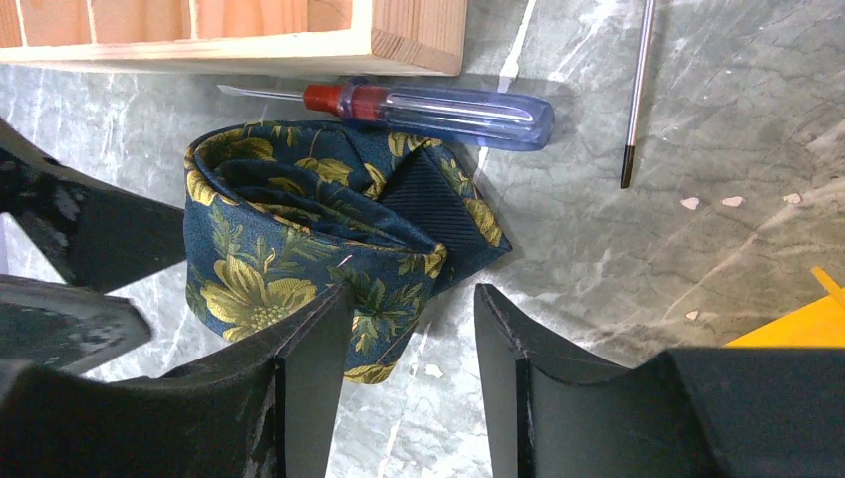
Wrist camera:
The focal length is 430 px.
Which direction, left or right, aligns the end effector with the little blue-handled screwdriver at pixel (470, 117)?
A: left
B: right
Answer:
B
Distance from the jaw tips to the light wooden divided box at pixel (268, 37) along the approach axis?
Answer:
5 centimeters
Tell me the sideways distance I'd have to cover to line up with the light wooden divided box.
A: right 4 centimeters
B: left 4 centimeters
Answer:
B
